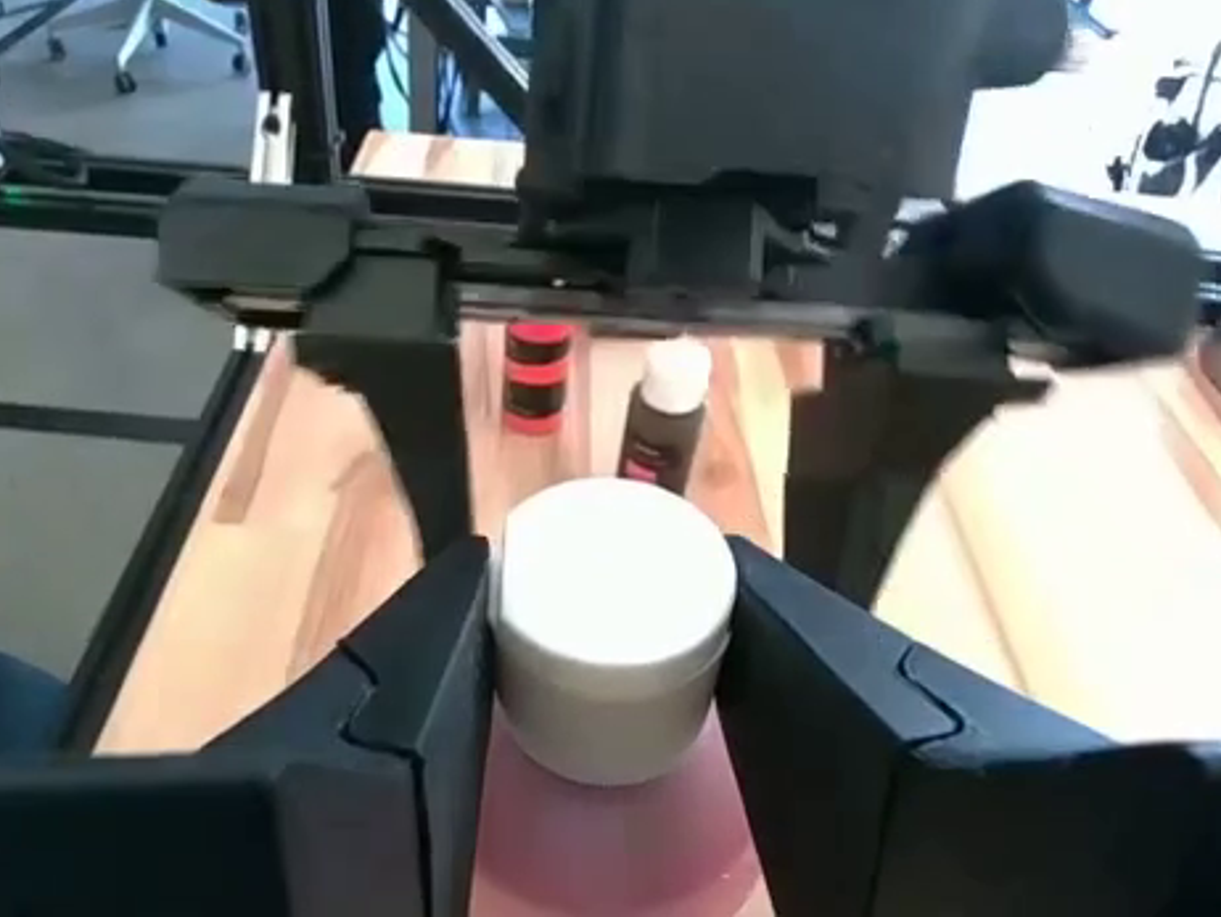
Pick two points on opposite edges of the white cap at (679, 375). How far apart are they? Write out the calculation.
True size ≈ 2.7 cm
Edge pixels: (643, 375), (709, 375)
Size in pixels = 709 − 643 = 66 px
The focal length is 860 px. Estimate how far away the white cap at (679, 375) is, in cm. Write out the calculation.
Distance from the camera = focal length × true size / size in pixels = 860 × 2.7 / 66 = 35.2 cm
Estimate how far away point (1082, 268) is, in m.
0.15
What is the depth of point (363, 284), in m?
0.15
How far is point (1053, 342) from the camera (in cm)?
15.3
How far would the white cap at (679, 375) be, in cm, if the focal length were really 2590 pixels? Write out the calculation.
Distance from the camera = focal length × true size / size in pixels = 2590 × 2.7 / 66 = 106.0 cm
